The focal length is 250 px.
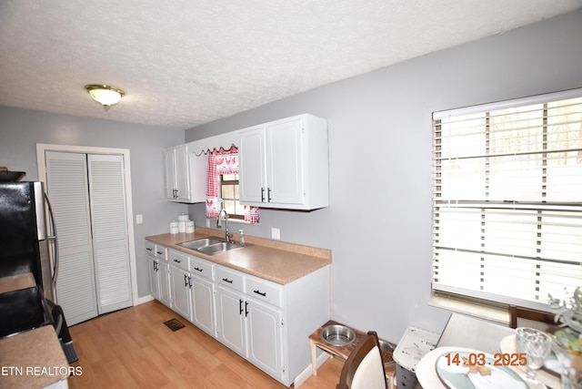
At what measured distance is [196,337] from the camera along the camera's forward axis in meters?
2.62

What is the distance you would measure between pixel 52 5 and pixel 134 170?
2.52m

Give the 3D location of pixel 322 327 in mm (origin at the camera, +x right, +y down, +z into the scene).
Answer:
(272, 1151, 2193)

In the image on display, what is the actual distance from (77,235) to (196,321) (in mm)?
1731

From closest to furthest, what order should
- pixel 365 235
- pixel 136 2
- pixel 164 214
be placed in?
pixel 136 2, pixel 365 235, pixel 164 214

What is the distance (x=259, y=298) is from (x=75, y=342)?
2.15 m

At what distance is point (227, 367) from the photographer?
2188 millimetres

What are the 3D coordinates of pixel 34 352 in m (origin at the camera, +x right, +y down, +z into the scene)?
(-0.92, 0.56, 0.90)

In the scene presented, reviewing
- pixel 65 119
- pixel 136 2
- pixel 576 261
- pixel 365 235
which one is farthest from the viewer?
pixel 65 119

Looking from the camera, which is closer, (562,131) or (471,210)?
(562,131)

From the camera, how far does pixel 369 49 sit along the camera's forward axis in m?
1.63

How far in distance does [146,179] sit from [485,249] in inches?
150

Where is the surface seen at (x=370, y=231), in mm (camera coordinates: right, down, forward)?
(633, 297, 2014)

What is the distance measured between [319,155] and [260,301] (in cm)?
129

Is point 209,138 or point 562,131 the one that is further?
point 209,138

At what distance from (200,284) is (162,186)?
1.80 meters

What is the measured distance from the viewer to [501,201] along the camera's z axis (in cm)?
154

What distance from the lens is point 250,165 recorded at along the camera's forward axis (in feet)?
8.21

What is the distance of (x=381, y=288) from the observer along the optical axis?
198 cm

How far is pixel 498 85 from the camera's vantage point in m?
1.49

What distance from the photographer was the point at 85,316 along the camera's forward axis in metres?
3.00

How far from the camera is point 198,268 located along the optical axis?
257 cm
